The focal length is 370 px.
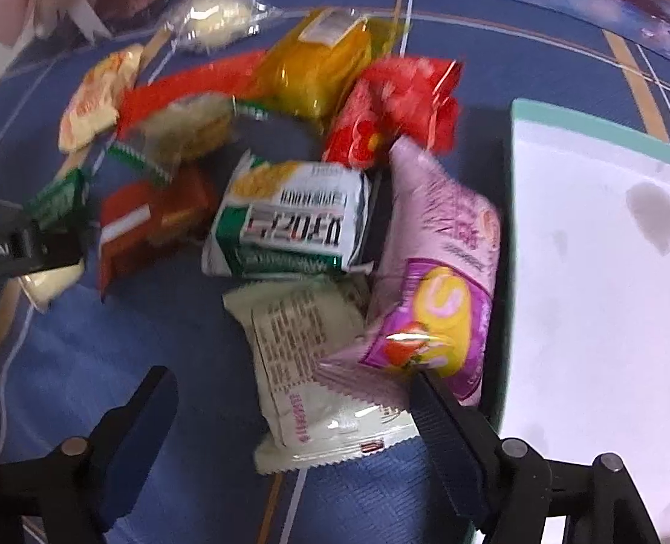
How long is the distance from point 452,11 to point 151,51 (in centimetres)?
27.6

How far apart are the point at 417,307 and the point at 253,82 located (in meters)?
0.162

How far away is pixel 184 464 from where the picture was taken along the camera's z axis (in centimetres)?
14.5

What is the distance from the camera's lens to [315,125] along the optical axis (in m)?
0.205

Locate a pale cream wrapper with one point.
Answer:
[308, 362]

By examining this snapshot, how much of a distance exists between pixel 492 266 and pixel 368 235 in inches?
2.49

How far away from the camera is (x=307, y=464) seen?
12.9cm

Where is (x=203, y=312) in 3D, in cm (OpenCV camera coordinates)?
(-6.4, 2.0, 17.3)

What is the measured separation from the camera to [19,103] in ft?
0.997

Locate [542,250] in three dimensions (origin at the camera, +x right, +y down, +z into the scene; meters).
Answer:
(0.102, -0.010, 0.162)

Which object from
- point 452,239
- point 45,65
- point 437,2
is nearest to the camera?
point 452,239

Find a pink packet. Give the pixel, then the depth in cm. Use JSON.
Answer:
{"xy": [435, 281], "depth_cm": 11.7}

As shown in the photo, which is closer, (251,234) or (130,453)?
(130,453)

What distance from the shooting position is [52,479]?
50 millimetres

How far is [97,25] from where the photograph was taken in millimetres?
258

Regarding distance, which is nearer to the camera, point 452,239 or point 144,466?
point 144,466

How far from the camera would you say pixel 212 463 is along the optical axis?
5.71 inches

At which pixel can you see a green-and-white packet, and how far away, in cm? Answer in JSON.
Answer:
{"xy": [290, 220], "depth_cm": 15.5}

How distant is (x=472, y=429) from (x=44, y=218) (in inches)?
9.81

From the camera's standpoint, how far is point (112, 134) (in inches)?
9.26
